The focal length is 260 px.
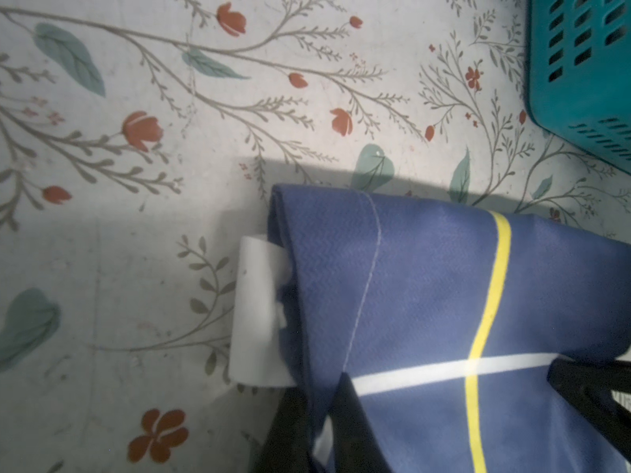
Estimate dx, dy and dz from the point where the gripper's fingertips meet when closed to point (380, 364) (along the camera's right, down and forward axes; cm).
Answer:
(2.6, -0.2, 1.0)

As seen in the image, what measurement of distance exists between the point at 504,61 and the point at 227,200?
0.19 meters

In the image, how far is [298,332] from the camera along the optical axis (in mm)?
85

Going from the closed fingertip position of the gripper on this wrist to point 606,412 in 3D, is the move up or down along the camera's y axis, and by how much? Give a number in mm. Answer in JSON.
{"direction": "down", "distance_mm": 30}

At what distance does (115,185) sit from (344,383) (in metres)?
0.10

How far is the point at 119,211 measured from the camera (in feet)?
0.28

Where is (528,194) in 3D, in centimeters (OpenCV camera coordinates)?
(13.6, -2.5, 16.9)

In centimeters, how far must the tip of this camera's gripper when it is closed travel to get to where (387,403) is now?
3.5

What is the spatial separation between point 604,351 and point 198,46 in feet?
0.79

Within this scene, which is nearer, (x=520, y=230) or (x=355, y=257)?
(x=355, y=257)

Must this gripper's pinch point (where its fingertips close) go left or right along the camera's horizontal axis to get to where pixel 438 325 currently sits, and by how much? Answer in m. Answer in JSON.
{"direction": "right", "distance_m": 0.052}

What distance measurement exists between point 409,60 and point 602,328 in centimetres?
16.9

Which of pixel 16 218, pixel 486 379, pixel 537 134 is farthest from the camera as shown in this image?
pixel 537 134

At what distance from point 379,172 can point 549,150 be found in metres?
0.14

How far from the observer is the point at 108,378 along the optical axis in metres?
0.08

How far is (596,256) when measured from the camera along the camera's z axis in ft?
0.46

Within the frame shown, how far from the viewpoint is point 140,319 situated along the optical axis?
0.281 feet

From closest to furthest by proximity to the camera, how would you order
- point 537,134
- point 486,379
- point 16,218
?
point 16,218 → point 486,379 → point 537,134

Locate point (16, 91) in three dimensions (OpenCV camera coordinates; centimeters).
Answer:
(-8.7, -3.9, 7.6)

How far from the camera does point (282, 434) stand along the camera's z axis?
0.07m

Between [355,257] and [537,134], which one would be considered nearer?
[355,257]

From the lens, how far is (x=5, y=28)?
76 millimetres

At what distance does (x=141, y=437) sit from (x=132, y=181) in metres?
0.08

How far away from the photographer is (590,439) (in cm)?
15.1

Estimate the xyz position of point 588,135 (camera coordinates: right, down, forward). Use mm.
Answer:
(171, -59, 165)

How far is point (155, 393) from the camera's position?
3.40 inches

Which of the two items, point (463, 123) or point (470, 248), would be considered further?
point (463, 123)
